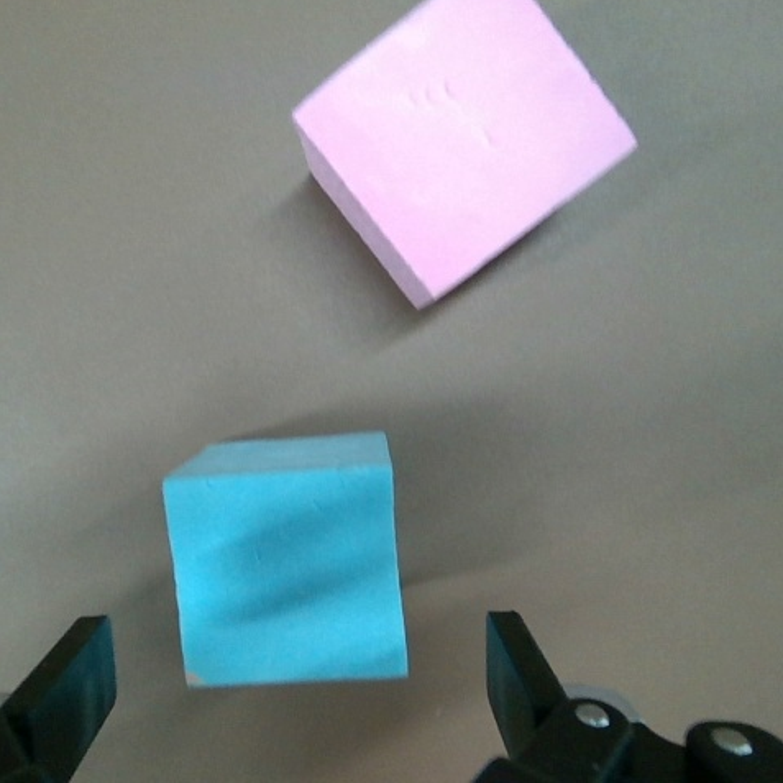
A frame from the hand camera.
### If y coordinates were measured upward from the bottom edge of the photo, which of the light blue block at 279,524 or the pink block at 465,125 would have the larger y?
the pink block

### Would a gripper moving from the pink block at 465,125 to the light blue block at 279,524 need to go leftward in the frame?
yes

### After img = np.fliplr(img), which side of the light blue block at 279,524 is the pink block at 465,125 on, right or left?
left

### Which is nearer to bumping into the top border of the picture: the pink block at 465,125 or the light blue block at 279,524?
the pink block

